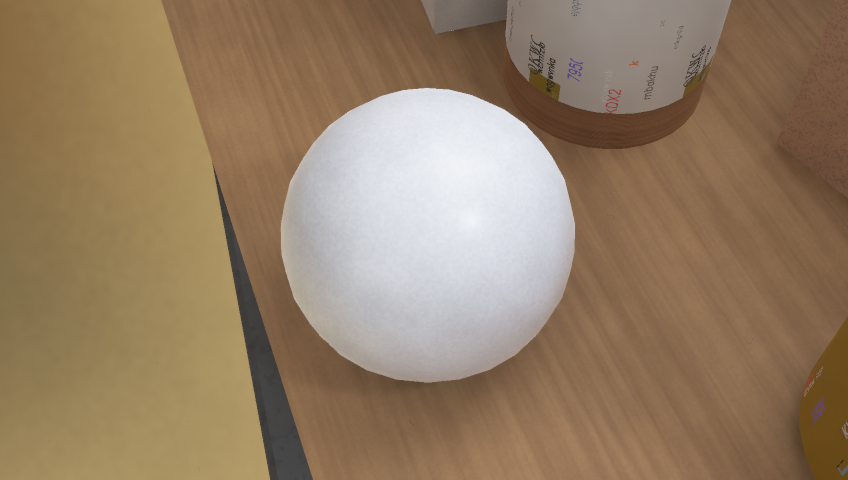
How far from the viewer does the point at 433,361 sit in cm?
20.3

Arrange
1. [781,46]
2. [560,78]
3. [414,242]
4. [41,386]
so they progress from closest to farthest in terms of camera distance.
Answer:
[414,242] → [560,78] → [781,46] → [41,386]

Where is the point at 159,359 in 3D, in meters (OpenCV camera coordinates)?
(-0.320, 0.145, 1.178)

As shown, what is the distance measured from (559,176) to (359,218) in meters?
0.048

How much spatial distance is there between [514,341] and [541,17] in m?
0.093

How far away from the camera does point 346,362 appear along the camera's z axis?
242 millimetres

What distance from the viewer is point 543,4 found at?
0.250 metres

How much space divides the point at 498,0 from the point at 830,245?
12.2cm

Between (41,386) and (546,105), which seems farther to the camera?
(41,386)

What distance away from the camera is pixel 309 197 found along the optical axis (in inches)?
7.95

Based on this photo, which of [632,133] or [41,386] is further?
[41,386]

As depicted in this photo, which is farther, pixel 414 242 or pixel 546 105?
pixel 546 105

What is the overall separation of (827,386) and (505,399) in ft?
0.238

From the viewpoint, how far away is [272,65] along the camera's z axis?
11.89 inches

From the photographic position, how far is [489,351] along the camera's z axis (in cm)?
20.4

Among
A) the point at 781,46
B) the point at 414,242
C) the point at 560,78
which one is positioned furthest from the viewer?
the point at 781,46

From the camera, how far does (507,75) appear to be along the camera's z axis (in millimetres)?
290

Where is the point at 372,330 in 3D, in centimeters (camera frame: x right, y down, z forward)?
(-1.1, 1.8, 19.9)

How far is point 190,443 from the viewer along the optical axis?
1.115 metres

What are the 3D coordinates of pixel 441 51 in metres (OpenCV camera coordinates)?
(0.005, -0.059, 0.304)

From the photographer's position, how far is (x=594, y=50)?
251 mm

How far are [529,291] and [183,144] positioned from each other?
4.063 ft

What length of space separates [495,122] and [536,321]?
0.043 metres
